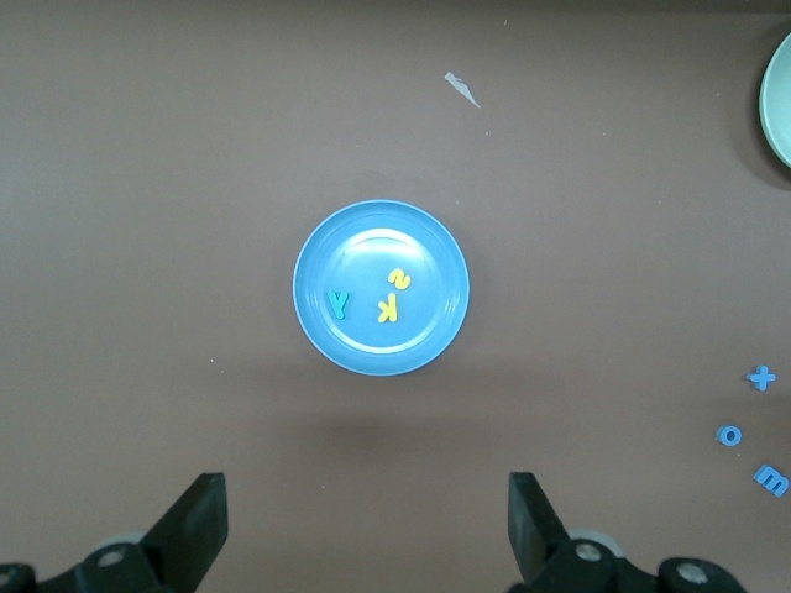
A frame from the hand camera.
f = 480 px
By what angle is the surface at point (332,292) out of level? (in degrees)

6

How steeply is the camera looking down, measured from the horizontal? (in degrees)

87

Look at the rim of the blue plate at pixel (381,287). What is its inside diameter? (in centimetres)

19

